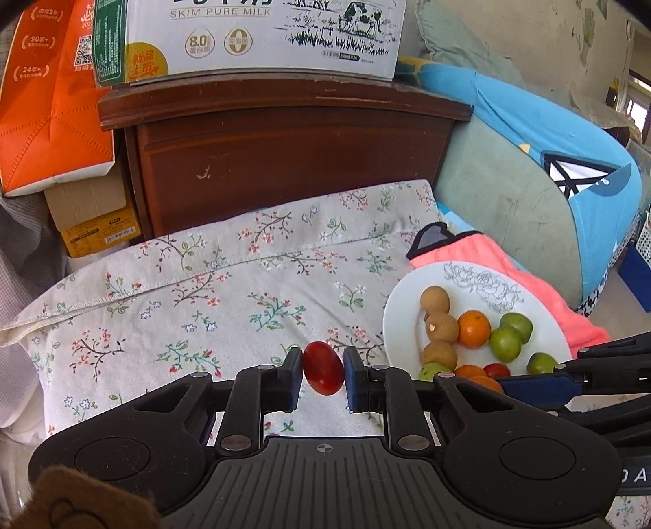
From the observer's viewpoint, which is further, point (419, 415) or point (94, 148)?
point (94, 148)

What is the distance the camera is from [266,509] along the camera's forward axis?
4.1cm

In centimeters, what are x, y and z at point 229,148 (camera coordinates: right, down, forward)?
(-9.7, -13.2, 27.3)

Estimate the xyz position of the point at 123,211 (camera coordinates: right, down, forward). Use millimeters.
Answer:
(-304, -104, 374)

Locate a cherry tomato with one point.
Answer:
(323, 368)

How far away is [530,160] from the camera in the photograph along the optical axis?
33.6 centimetres

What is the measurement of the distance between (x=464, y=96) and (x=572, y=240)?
283 mm

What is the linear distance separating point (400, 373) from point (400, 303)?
169mm

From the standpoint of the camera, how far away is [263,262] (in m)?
0.310

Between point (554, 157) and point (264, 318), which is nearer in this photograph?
point (264, 318)

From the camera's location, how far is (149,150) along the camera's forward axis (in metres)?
0.231

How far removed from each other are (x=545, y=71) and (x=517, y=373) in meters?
1.522

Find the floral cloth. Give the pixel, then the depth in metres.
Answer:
(228, 293), 0.269 metres

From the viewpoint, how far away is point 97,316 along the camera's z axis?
221 mm

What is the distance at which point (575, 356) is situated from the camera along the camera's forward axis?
24.2cm

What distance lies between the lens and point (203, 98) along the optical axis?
0.212m

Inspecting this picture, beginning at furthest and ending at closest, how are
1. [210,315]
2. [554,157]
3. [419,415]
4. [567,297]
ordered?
[567,297], [554,157], [210,315], [419,415]

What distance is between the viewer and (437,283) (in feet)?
0.954

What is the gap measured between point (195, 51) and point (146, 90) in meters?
0.080
